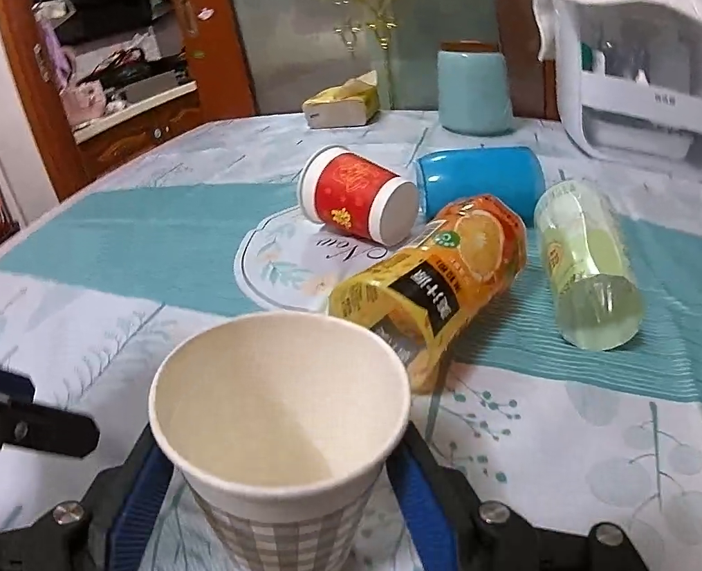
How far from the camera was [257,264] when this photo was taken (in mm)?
335

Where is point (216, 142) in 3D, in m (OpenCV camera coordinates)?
(-0.231, -0.261, 0.701)

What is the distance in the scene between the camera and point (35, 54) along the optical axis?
93.7 cm

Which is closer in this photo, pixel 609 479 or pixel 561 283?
pixel 609 479

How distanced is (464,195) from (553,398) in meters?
0.180

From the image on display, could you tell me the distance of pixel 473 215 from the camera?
0.785 ft

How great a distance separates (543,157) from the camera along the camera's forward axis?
1.614ft

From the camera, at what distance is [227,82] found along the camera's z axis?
84.2cm

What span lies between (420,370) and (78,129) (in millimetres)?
1579

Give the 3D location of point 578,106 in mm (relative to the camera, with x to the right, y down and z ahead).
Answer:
(301, -231, 455)

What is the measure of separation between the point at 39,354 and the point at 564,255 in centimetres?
37.7

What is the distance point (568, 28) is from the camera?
41.6 cm

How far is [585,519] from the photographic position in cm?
14.4

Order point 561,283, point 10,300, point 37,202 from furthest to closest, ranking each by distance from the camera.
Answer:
point 37,202 > point 10,300 > point 561,283

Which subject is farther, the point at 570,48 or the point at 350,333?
the point at 570,48

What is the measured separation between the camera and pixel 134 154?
1509 millimetres

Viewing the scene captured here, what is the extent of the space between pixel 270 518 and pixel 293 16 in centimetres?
88.7

